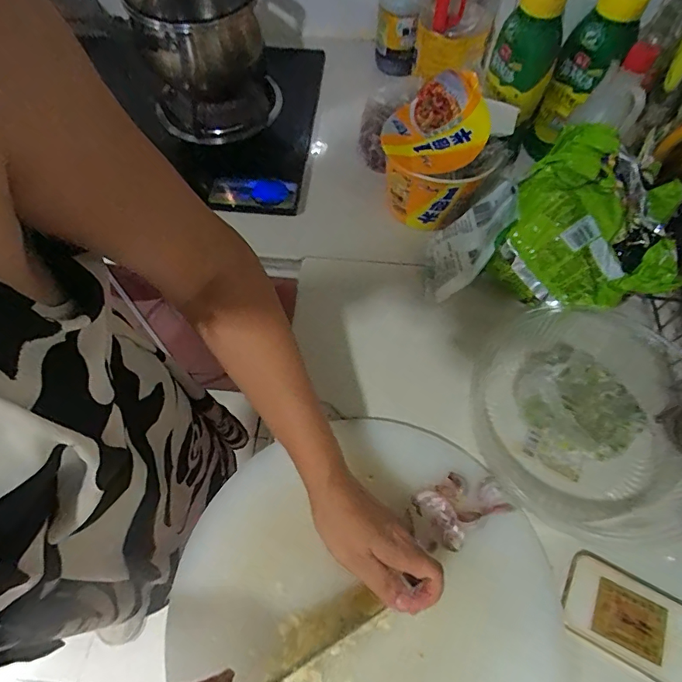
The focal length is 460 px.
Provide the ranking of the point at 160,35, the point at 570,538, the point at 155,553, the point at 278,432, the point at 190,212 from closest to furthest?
the point at 190,212 → the point at 278,432 → the point at 570,538 → the point at 155,553 → the point at 160,35

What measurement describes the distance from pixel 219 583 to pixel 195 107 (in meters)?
0.67

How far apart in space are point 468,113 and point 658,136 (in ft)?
0.78

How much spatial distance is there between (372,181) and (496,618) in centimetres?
59.1

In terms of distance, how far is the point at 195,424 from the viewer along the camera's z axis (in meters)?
0.58

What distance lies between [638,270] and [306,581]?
45.9 cm

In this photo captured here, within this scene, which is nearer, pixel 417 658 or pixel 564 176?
pixel 417 658

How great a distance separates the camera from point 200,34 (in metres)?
0.63

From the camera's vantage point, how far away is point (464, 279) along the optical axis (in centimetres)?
58.0

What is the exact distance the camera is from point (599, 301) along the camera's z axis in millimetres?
525

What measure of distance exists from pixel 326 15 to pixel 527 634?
41.28 inches

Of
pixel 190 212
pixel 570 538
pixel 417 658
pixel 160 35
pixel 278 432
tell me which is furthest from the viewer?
pixel 160 35

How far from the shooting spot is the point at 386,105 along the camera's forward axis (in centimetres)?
72.3

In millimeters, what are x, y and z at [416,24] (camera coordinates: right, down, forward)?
(121, -508, 728)

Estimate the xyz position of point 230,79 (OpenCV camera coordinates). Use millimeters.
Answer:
(-166, -390, 676)

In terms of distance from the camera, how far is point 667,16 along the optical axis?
579mm

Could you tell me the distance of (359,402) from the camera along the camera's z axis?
21.09 inches

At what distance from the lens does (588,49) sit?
0.56m

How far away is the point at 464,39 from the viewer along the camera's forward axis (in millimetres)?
661

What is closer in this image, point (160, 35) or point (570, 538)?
point (570, 538)

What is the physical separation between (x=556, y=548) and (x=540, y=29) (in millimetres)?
613

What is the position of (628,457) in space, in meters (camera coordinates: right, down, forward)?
(0.312, 0.126, 0.505)

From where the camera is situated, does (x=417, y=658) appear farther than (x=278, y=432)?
Yes
